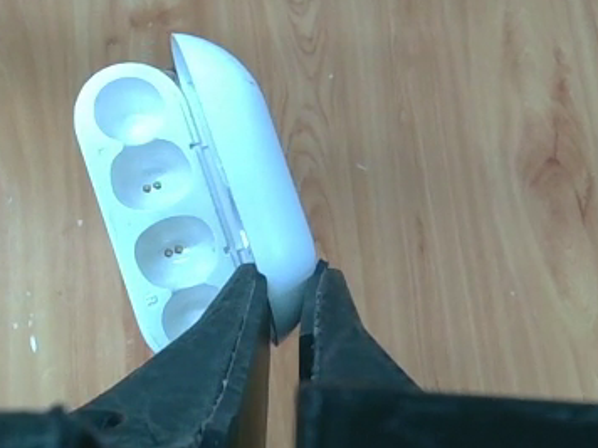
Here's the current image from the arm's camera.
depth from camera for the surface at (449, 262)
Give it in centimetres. 45.7 cm.
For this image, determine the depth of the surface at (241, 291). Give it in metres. 0.128 m.
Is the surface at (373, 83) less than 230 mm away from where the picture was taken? No.
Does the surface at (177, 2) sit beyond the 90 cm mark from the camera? No.
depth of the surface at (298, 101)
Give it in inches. 18.2 in.
